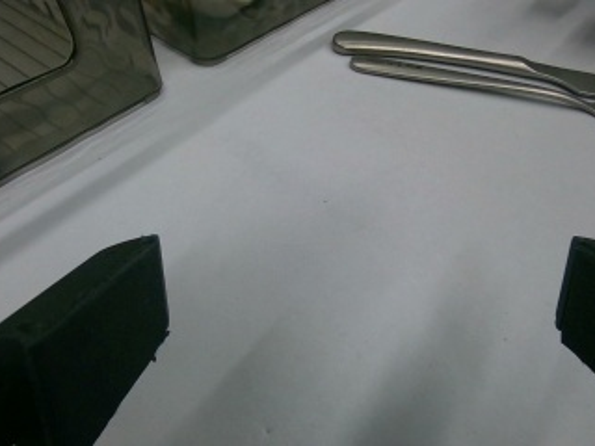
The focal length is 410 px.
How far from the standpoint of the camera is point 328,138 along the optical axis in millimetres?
185

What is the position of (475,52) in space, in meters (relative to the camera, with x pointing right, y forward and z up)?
(0.101, 0.221, 0.097)

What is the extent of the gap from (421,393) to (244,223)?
85 mm

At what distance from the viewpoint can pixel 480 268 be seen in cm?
14.6

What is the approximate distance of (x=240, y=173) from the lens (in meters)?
0.170

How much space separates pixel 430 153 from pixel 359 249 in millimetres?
65

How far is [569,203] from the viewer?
0.546ft

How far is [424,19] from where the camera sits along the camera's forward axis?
256mm

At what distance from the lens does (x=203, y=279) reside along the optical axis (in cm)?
14.1

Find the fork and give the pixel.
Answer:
(489, 86)

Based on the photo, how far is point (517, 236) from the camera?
15.6 cm

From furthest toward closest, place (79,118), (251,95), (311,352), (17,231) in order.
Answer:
1. (251,95)
2. (79,118)
3. (17,231)
4. (311,352)

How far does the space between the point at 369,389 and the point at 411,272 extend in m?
0.045

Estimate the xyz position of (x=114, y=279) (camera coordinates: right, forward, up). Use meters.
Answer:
(-0.031, 0.070, -0.010)

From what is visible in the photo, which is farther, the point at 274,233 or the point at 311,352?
the point at 274,233

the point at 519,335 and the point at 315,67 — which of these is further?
the point at 315,67

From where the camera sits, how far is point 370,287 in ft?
0.462

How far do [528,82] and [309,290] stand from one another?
0.591 feet
